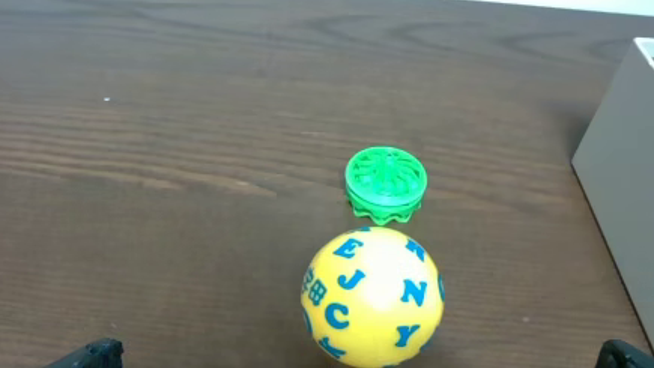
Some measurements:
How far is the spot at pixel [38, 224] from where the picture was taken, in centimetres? approximately 29.8 centimetres
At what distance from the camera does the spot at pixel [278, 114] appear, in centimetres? approximately 38.8 centimetres
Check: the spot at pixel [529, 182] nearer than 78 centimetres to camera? yes
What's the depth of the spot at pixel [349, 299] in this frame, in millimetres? approximately 200 millimetres
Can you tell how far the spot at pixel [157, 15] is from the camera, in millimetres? approximately 506 millimetres
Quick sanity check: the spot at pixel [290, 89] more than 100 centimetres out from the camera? no
